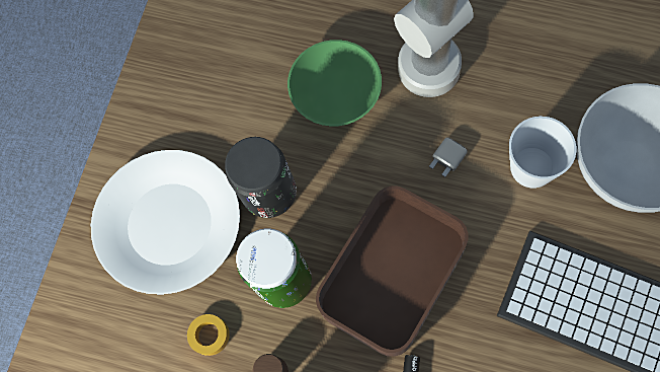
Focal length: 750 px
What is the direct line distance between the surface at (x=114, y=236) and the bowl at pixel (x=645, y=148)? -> 77.8 centimetres
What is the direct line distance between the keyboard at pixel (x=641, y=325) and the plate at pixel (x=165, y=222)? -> 68.1 centimetres
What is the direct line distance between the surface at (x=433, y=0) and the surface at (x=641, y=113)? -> 37.7 centimetres
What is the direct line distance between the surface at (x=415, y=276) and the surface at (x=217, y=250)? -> 28.2 centimetres
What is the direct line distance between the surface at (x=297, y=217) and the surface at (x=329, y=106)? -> 17.7 centimetres
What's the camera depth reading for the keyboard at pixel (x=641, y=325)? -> 97.7 centimetres
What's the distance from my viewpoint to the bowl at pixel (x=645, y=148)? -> 106.7 centimetres
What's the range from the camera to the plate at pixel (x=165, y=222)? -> 109.6 centimetres
